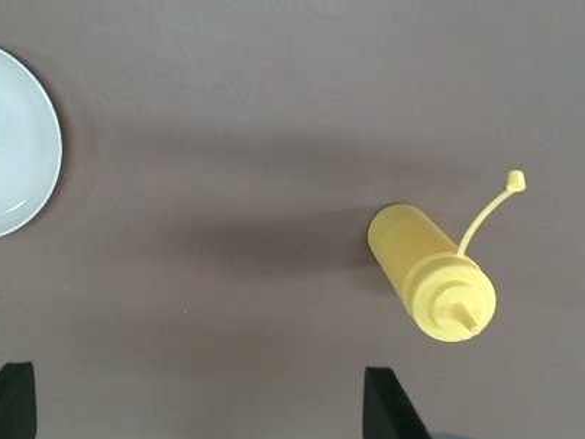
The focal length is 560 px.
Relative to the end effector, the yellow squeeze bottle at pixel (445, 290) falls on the right.
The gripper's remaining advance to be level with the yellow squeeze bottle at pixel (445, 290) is 15.8 centimetres.
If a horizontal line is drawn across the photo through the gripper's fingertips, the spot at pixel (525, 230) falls above it.
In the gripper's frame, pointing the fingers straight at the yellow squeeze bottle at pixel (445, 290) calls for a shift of 13.1 centimetres right and 2.5 centimetres down.
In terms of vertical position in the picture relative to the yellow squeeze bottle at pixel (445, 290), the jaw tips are further down.
